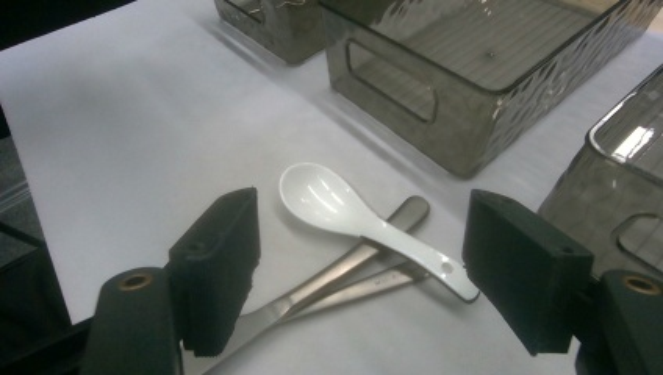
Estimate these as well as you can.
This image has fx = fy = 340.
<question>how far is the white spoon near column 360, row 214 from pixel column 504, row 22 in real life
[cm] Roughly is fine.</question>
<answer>~27 centimetres</answer>
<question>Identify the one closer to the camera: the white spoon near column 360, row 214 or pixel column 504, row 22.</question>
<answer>the white spoon near column 360, row 214</answer>
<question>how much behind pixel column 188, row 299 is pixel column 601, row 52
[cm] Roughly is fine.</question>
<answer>~18 centimetres</answer>
